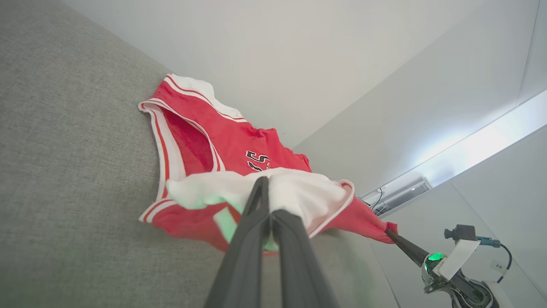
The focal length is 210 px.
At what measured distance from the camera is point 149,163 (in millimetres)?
202

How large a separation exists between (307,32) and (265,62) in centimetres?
13.5

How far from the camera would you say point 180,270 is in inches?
6.78

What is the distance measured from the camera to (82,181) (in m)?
0.151

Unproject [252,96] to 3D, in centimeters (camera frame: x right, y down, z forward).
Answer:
(-6.7, -21.3, 66.7)

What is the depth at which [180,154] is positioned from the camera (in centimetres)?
23.1

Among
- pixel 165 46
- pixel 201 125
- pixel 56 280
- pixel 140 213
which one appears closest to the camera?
pixel 56 280

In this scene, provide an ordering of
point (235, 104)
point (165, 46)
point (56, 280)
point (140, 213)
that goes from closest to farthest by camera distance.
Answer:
1. point (56, 280)
2. point (140, 213)
3. point (165, 46)
4. point (235, 104)

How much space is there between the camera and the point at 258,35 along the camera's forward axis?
53.2cm

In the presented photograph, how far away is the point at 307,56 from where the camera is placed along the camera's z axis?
0.607 m

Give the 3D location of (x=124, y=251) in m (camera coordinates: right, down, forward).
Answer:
(-0.109, 0.065, 0.150)

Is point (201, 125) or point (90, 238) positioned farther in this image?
point (201, 125)

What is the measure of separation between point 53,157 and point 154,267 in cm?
10.9

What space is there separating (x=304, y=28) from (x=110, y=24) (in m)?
0.452

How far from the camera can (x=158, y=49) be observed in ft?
1.633

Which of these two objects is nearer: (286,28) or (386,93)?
(286,28)

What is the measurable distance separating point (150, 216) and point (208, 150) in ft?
0.383

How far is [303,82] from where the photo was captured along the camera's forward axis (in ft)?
2.194

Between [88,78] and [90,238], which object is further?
[88,78]

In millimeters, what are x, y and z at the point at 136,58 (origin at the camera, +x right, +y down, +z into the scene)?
(-195, -150, 291)

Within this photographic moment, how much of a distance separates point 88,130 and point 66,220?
3.21 inches

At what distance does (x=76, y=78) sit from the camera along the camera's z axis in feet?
0.631

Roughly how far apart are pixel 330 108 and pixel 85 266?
30.89 inches
